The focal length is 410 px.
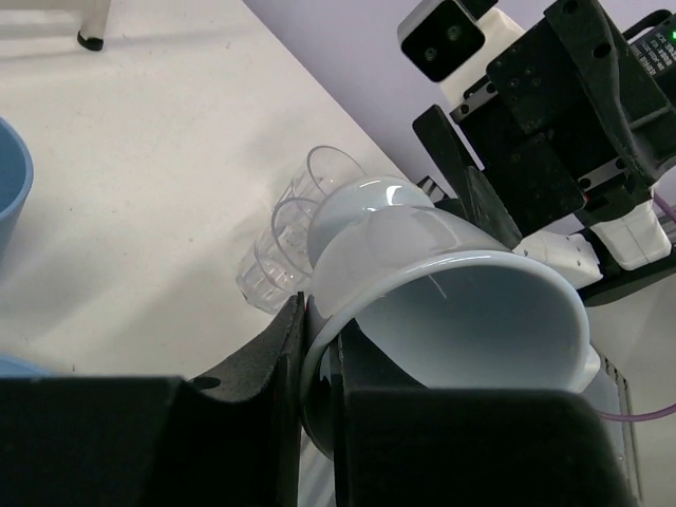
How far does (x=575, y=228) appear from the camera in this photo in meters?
0.657

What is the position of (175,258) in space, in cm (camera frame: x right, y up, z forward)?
(-14.3, -0.2, 36.8)

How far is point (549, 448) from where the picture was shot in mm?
31

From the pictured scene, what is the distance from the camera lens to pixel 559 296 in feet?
0.380

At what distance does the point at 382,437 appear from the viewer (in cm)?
3.1

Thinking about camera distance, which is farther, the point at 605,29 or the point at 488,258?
the point at 605,29

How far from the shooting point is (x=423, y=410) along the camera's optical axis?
3.2 cm

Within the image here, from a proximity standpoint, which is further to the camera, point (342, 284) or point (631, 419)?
point (631, 419)

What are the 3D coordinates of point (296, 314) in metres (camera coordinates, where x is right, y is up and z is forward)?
(-0.012, -0.017, 0.123)

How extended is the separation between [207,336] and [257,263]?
0.074 m

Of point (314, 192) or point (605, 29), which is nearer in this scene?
point (605, 29)

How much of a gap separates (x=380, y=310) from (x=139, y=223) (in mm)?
281

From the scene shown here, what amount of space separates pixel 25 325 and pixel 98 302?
0.047 metres

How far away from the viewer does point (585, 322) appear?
0.118 meters

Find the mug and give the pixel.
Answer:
[424, 275]

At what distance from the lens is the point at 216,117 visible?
492mm

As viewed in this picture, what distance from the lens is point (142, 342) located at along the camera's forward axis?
1.035 ft

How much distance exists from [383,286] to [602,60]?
0.171 m
